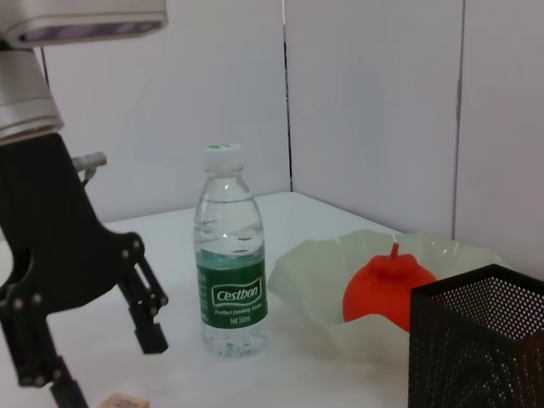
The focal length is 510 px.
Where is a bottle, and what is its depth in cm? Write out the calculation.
Position in the image: (229, 237)
Opposite edges: (223, 145), (235, 356)
Size in the image = √((235 - 223)² + (356 - 145)²) = 211 px
Real size ≈ 17.9 cm
Depth = focal length × real size / size in the image = 510 × 17.9 / 211 = 43.3 cm
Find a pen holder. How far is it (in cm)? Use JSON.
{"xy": [482, 365], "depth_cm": 26.2}
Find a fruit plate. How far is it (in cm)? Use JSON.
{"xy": [310, 278], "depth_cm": 52.0}
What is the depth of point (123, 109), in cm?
84.8
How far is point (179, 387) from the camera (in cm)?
40.7
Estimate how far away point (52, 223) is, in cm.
27.4
